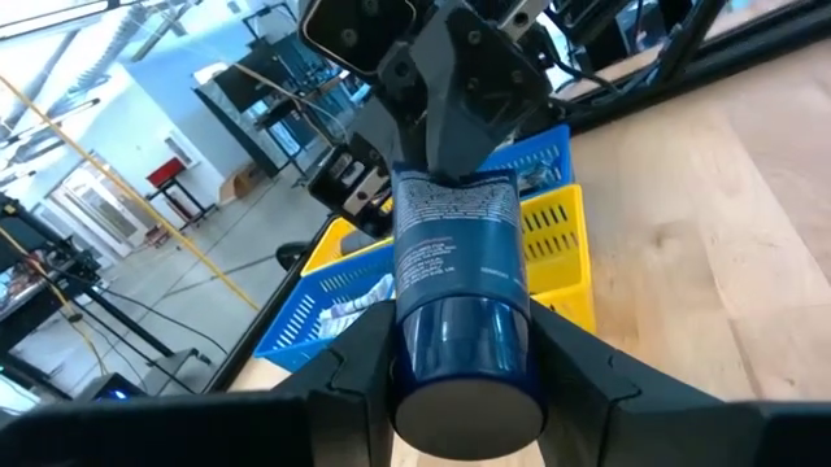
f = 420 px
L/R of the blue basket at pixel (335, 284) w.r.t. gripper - left
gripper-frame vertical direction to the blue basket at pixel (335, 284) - down
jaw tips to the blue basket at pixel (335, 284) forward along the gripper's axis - 314mm
